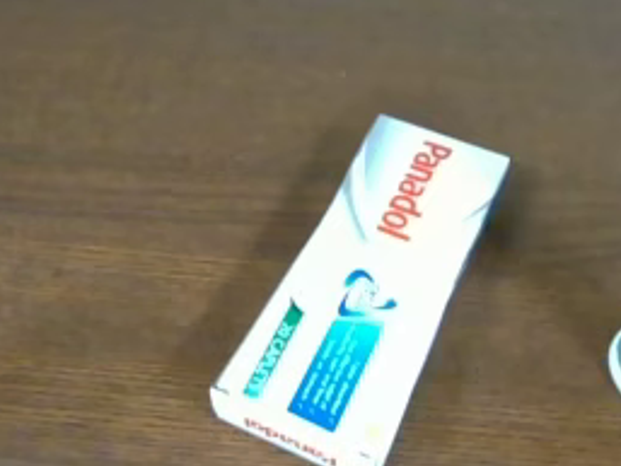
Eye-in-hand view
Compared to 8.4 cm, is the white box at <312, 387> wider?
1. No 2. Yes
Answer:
1
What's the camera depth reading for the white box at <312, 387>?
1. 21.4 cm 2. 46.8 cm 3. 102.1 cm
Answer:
1
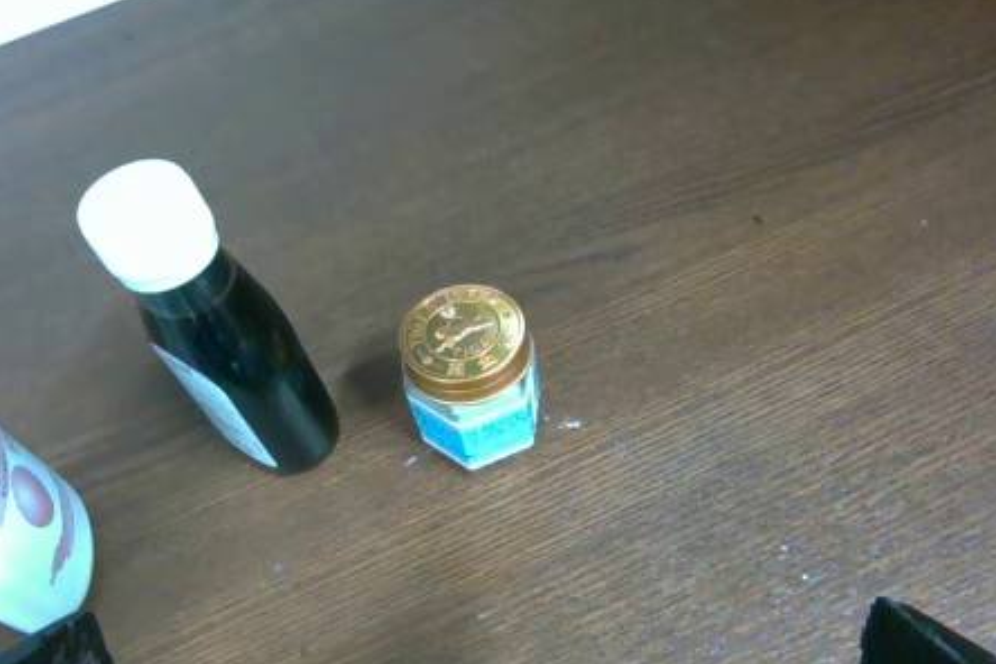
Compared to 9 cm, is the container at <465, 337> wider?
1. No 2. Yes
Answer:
1
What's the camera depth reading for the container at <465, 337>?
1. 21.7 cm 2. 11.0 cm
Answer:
1
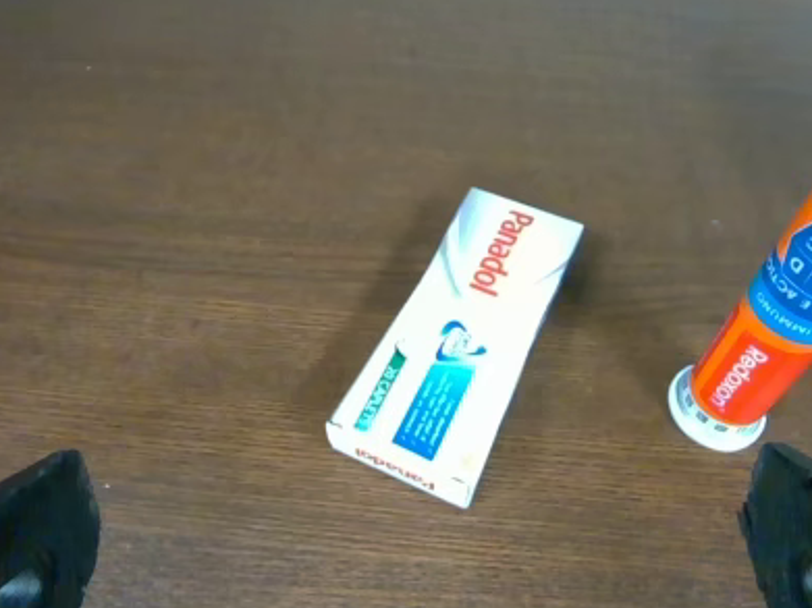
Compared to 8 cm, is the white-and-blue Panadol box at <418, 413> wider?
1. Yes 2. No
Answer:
2
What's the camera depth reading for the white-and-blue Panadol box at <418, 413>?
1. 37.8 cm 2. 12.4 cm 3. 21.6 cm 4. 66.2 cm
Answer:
3
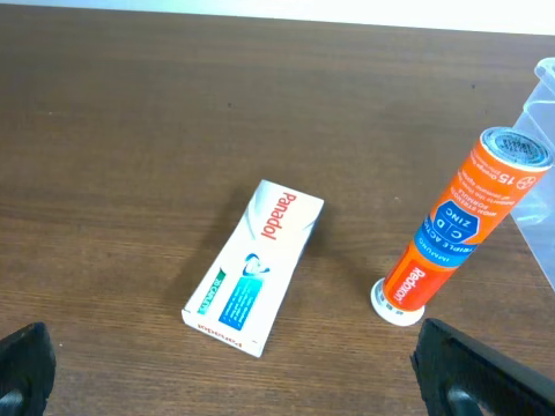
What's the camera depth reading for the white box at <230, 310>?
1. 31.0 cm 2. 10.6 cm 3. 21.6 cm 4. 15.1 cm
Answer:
3
